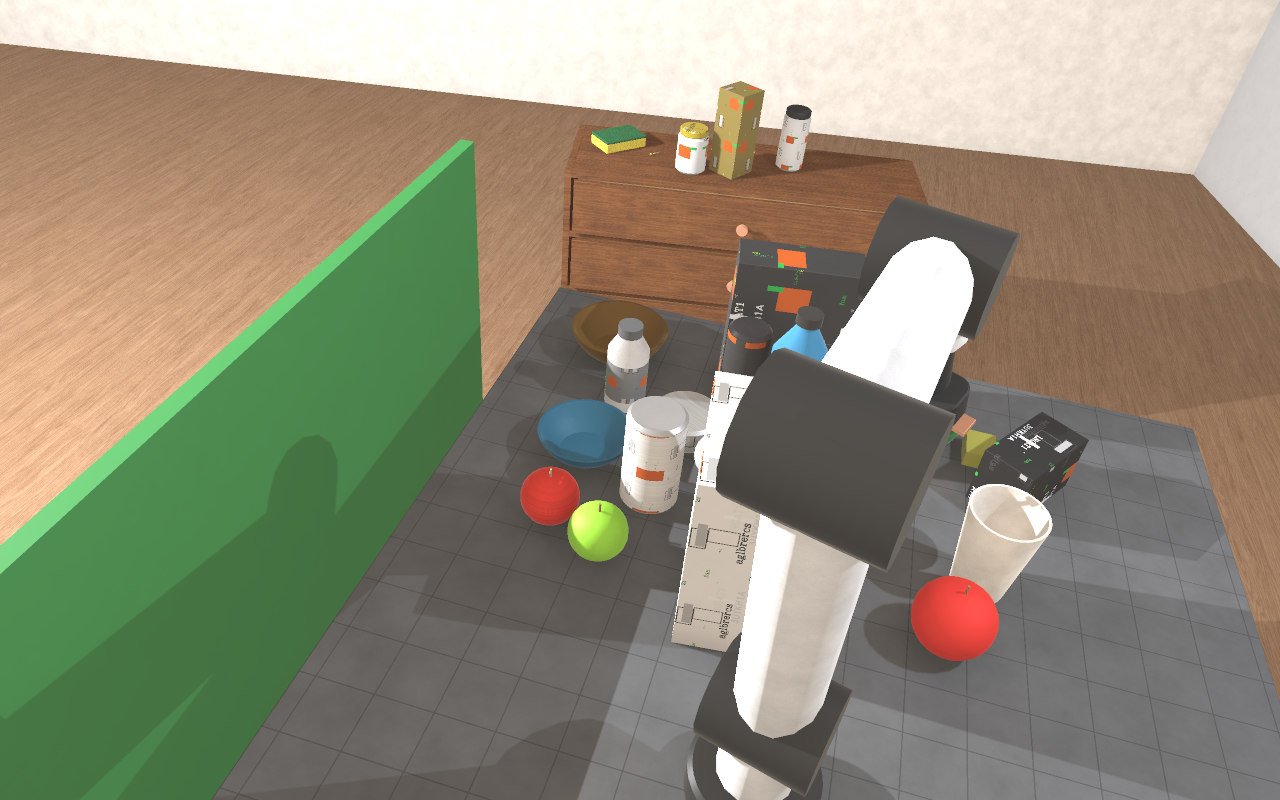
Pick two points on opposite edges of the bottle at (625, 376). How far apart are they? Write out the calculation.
Physical size ≈ 12.1 cm
Edge pixels: (622, 411), (632, 318)
Size in pixels = √((632 - 622)² + (411 - 318)²) = 94 px
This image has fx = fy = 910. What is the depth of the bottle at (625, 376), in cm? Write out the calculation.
Depth = focal length × physical size / size in pixels = 910 × 12.1 / 94 = 117.1 cm
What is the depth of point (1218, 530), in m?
1.066
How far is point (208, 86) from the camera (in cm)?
415.9
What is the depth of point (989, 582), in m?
0.921
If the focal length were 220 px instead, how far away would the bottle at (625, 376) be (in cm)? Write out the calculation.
Depth = focal length × physical size / size in pixels = 220 × 12.1 / 94 = 28.3 cm
